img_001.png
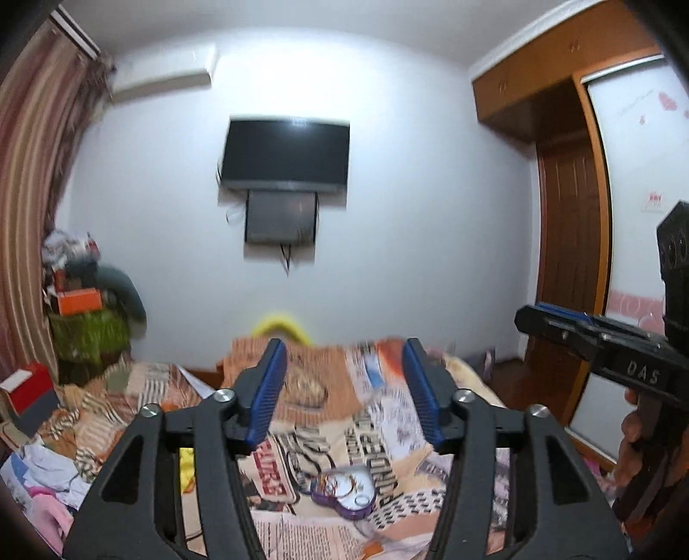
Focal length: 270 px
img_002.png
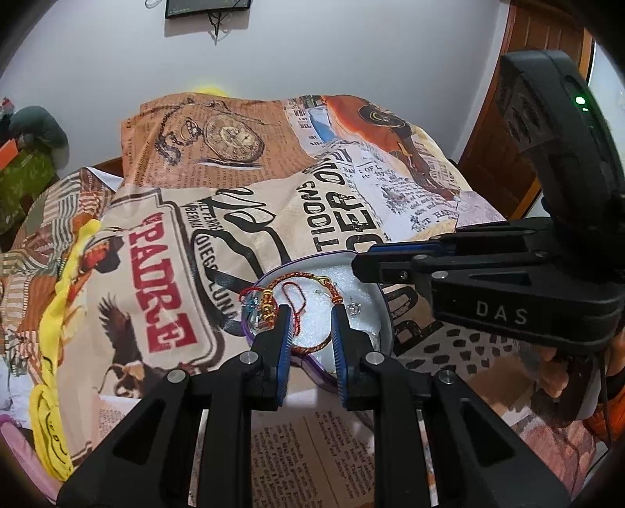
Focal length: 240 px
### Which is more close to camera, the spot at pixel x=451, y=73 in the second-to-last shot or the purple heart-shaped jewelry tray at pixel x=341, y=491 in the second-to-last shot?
the purple heart-shaped jewelry tray at pixel x=341, y=491 in the second-to-last shot

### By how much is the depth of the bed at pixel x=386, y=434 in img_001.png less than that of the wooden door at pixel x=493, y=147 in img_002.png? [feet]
3ft

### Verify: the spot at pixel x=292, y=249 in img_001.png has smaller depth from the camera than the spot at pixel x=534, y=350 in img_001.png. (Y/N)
Y

